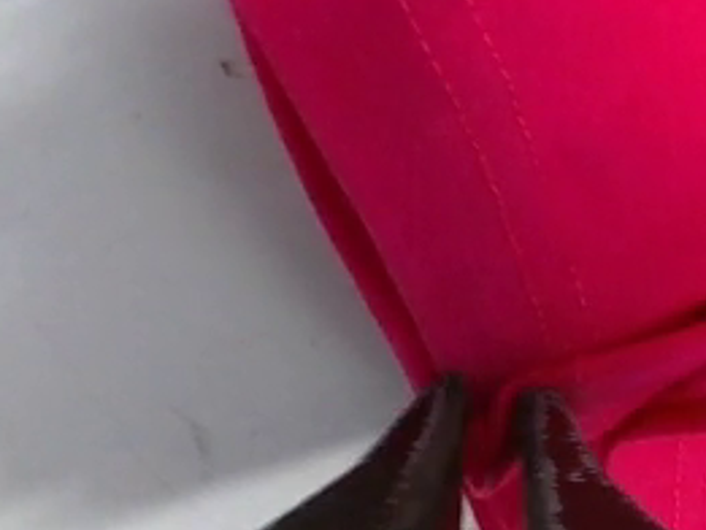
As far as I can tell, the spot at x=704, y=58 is 13.1 centimeters from the camera.
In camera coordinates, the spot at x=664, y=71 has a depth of 13.1 centimeters.
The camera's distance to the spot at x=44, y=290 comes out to 13.5 centimeters.
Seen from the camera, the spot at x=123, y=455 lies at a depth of 14.9 centimeters.
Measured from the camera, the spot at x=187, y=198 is 13.3 centimeters away.
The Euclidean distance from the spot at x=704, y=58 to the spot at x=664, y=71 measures 0.6 centimeters.
